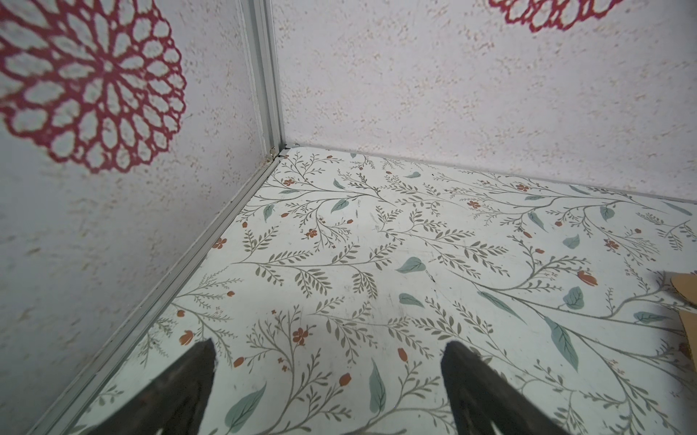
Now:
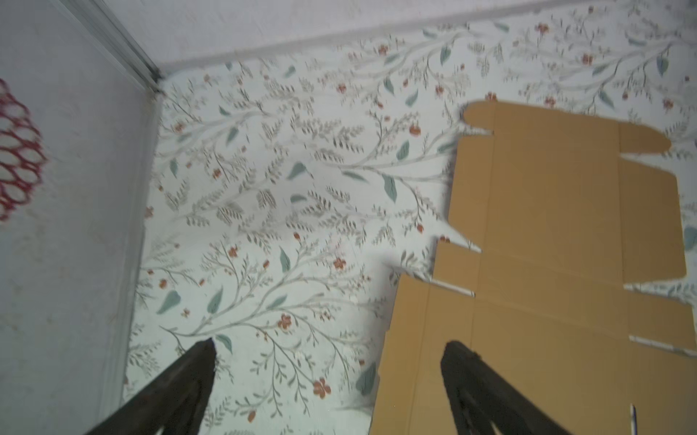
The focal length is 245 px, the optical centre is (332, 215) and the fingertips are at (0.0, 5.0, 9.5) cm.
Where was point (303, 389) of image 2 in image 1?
out of view
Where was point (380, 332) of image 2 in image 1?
out of view
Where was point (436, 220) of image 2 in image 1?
out of view
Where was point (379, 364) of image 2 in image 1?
out of view
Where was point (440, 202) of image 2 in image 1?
[672, 406]
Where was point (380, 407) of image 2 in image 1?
out of view
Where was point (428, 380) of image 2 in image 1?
out of view
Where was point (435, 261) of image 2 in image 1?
out of view
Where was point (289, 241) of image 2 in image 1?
[389, 357]
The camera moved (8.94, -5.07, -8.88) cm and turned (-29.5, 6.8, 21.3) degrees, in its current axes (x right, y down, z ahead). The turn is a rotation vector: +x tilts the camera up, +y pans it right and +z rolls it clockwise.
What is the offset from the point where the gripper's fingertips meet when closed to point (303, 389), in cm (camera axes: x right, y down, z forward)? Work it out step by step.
In image 1: out of view, so can't triangulate
Depth by eye ≈ 26.1 cm
Right of the camera ≈ -3.0 cm
Down from the camera ≈ 17.5 cm
Offset = (right, down, depth) - fingertips = (-3.0, 17.5, 26.1) - (0.0, 5.0, 9.5) = (-3.0, 12.5, 16.6) cm
Is that point where the fingertips would close? no
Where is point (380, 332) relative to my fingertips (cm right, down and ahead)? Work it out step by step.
In image 1: out of view, so can't triangulate
Depth by eye ≈ 26.8 cm
Right of the camera ≈ 5.4 cm
Down from the camera ≈ 12.1 cm
Offset = (right, down, depth) - fingertips = (5.4, 12.1, 26.8) - (0.0, 5.0, 9.5) = (5.4, 7.1, 17.3) cm
Is that point where the fingertips would close? no
